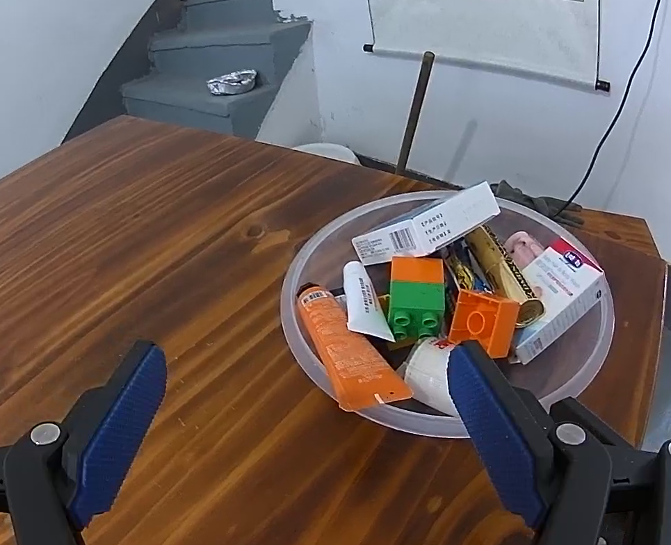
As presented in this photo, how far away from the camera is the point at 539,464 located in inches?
2.64

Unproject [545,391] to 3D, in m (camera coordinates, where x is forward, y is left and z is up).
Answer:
(0.233, -0.129, -0.074)

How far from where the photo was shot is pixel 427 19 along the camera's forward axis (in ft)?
3.539

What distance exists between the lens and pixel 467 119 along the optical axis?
1.206 metres

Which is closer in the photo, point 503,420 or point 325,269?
point 503,420

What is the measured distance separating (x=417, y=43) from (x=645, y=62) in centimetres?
68.8

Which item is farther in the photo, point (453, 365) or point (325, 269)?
point (325, 269)

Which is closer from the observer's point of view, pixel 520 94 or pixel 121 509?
pixel 121 509

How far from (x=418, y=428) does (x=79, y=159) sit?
694mm

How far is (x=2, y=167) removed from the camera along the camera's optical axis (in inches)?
55.77

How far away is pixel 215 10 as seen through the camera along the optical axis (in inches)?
65.37

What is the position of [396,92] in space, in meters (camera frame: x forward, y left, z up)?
(1.313, -0.210, 0.591)

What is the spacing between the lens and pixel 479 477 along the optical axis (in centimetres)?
20.3

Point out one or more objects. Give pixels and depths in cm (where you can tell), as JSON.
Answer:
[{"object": "orange tube", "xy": [345, 347], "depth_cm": 22.1}, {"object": "orange brick", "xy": [481, 323], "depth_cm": 22.0}, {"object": "clear plastic bowl", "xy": [585, 365]}, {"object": "wooden table", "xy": [102, 254], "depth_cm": 39.4}, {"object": "gold cylinder", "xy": [502, 271], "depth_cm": 24.5}, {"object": "orange-and-green brick", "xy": [415, 299], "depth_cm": 23.3}]

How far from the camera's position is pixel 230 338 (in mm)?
298

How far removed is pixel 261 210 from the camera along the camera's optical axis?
1.391ft

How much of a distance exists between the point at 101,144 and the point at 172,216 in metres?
0.376

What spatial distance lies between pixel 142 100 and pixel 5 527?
1.861 m
